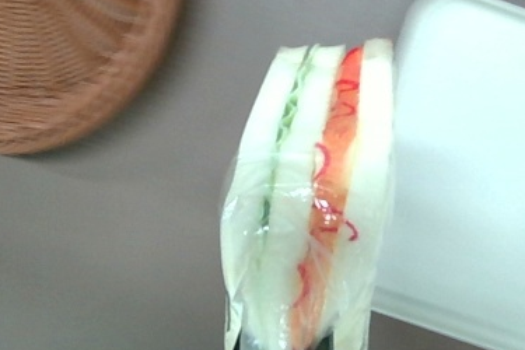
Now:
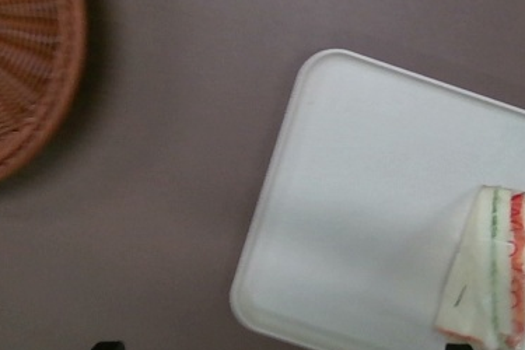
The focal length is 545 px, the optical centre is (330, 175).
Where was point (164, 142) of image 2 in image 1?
[254, 95]
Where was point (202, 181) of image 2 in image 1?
hidden
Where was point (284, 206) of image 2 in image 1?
hidden
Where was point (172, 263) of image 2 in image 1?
hidden
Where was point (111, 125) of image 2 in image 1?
[195, 75]
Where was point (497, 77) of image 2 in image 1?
out of view
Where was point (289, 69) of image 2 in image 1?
[398, 12]
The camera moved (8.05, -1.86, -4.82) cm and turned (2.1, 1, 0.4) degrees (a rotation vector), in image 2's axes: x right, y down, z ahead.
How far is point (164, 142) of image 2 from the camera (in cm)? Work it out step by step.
Match in image 1: (254, 95)
Lens distortion: small
With the camera's turn undone = (254, 95) rotated by (-2.1, -1, -0.4) degrees = (244, 116)
Parallax in x = 244 - 164 = 80 px
Pixels from centre = 244 - 330 = -86 px
Depth = (focal length × move right - pixels from centre × move ahead) / parallax = (545 × 8.05 - (-86) × (-4.82)) / 80 = (4387.25 - 414.52) / 80 = 3972.73 / 80 = 49.7 cm
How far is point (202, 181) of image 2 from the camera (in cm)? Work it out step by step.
Match in image 1: hidden, so can't triangulate
Depth by eye ≈ 49.2 cm
